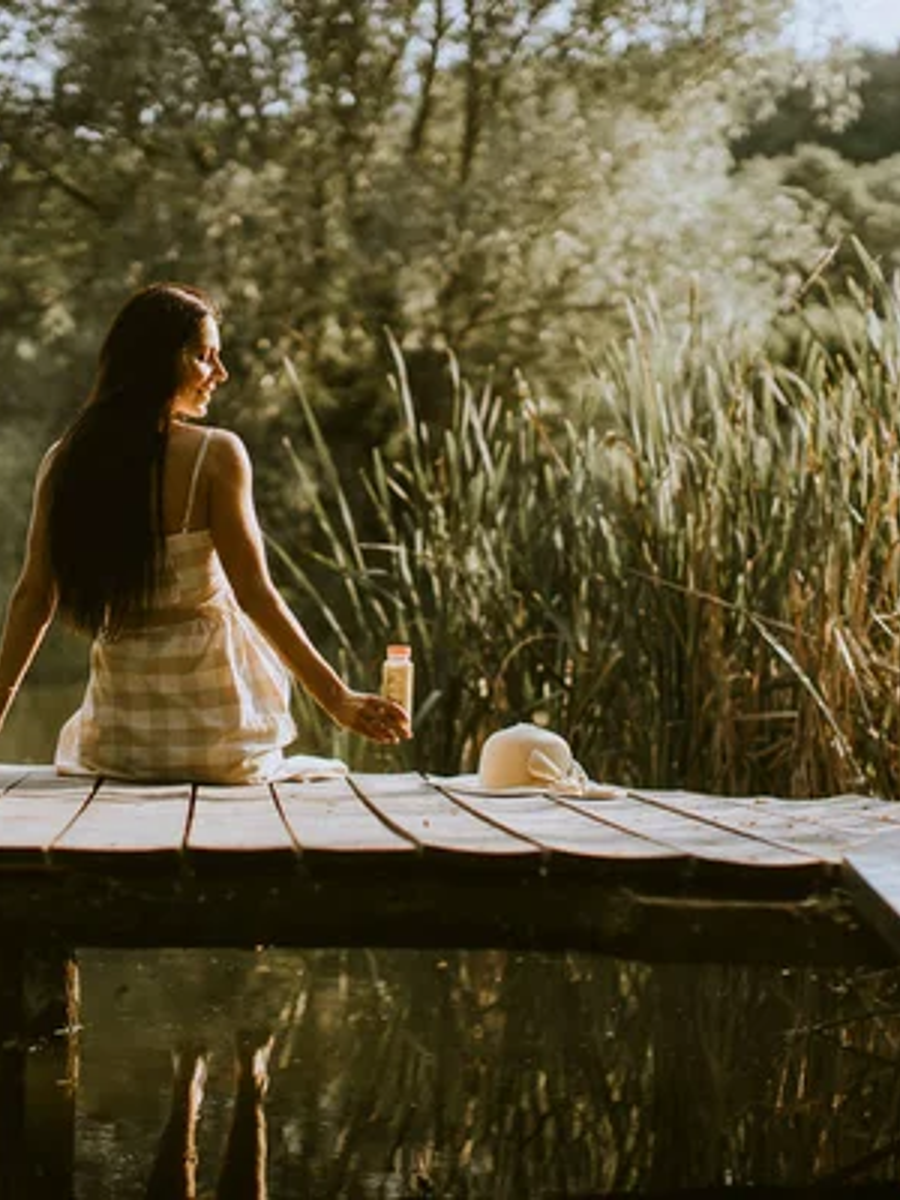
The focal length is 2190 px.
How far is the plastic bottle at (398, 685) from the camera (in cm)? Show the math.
Edges: (406, 645), (403, 713)
Actual size ≈ 11.0 cm
Size in the image = √((406 - 403)² + (713 - 645)²) = 68 px
Depth = focal length · actual size / size in the image = 2190 · 11.0 / 68 = 354.3 cm
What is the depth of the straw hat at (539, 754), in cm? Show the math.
Edges: (477, 772), (587, 776)
Actual size ≈ 16.2 cm
Size in the image = √((587 - 477)² + (776 - 772)²) = 110 px
Depth = focal length · actual size / size in the image = 2190 · 16.2 / 110 = 322.5 cm
